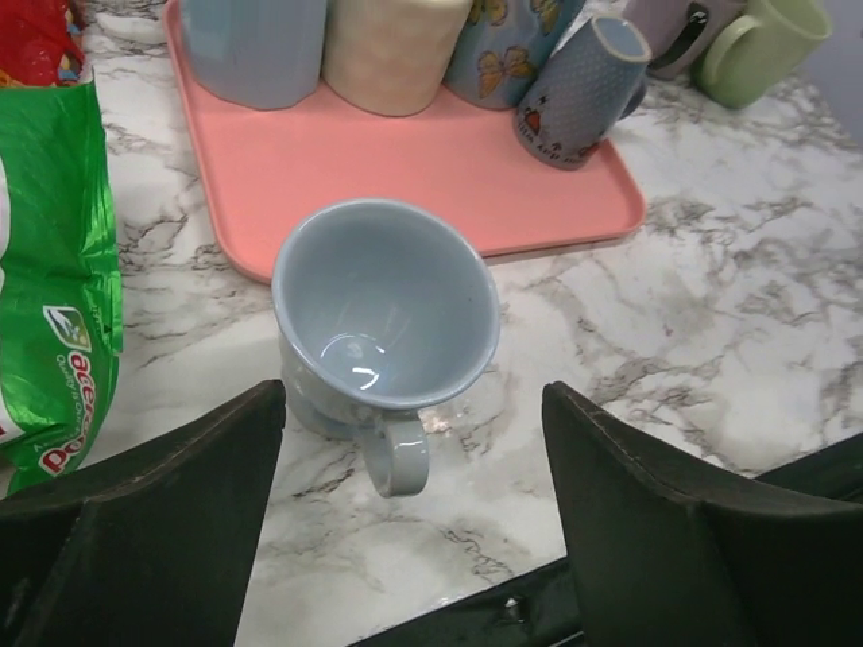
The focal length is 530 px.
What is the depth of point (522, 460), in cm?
28.9
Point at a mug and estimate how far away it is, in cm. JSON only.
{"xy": [384, 297], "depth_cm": 23.3}
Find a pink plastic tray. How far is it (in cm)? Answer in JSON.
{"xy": [453, 161], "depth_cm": 36.6}
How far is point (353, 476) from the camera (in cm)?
25.5
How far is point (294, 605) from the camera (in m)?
0.22
